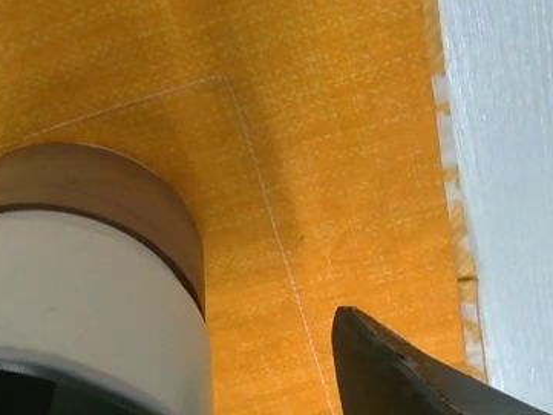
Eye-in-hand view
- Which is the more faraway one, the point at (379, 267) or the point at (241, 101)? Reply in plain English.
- Of the point at (379, 267) and the point at (241, 101), the more distant from the viewpoint is the point at (379, 267).
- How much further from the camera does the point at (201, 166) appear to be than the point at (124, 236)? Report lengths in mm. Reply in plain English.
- How much farther the point at (201, 166) is than the point at (124, 236) from the camera: 35 millimeters.
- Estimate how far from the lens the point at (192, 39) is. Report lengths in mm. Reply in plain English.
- From the lens, the point at (192, 39) is about 140 millimeters away.
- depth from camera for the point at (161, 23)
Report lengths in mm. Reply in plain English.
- Looking through the camera, the point at (161, 23) is about 137 millimeters away.
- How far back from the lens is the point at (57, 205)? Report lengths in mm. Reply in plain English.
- The image puts the point at (57, 205) at a depth of 120 millimeters.
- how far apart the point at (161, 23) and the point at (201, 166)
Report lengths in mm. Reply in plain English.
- The straight-line distance between the point at (161, 23) and the point at (201, 166) is 37 millimeters.
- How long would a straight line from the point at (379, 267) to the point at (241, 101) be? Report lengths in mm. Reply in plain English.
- The direct distance between the point at (379, 267) and the point at (241, 101) works out to 65 millimeters.
